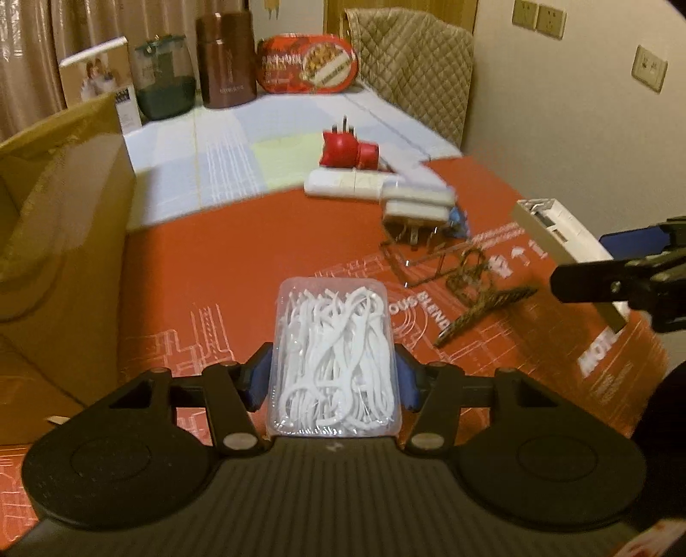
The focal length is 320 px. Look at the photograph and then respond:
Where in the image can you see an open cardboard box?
(56, 223)

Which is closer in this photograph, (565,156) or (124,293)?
(124,293)

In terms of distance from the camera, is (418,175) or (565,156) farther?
(565,156)

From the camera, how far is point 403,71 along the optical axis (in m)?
0.68

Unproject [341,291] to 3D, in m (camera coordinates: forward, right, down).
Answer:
(0.165, 0.003, 0.010)

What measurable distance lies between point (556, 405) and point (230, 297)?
228mm

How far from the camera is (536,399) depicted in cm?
7.3

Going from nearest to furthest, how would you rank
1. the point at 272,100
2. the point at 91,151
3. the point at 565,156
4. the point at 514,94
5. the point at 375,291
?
the point at 375,291, the point at 91,151, the point at 272,100, the point at 565,156, the point at 514,94

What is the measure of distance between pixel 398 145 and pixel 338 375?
1.263ft

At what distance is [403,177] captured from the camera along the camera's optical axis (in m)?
0.36

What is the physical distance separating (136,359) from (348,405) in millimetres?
168

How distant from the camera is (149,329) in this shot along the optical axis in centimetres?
21.6

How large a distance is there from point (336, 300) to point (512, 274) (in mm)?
198

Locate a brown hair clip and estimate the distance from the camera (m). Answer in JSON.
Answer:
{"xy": [480, 296], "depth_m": 0.240}

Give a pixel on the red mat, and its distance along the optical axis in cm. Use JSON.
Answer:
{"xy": [215, 257], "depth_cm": 27.2}

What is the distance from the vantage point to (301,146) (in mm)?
417

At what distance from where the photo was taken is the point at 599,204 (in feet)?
1.99

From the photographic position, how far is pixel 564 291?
12.4 centimetres

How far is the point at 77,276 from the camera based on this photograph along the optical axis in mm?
155

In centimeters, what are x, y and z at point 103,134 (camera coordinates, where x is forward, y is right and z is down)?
(23.5, -23.1, -13.7)
